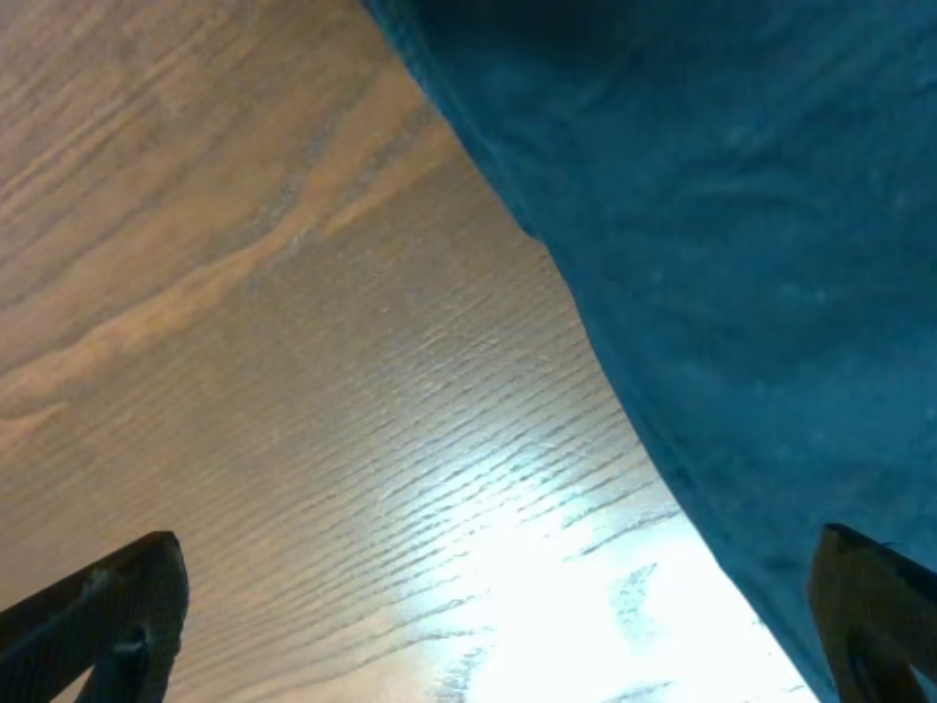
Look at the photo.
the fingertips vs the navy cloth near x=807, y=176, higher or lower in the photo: lower
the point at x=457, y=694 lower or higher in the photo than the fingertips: lower
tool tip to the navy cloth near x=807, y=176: 7.5 in
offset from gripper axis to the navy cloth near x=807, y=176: right: 4.3 in and up: 1.4 in
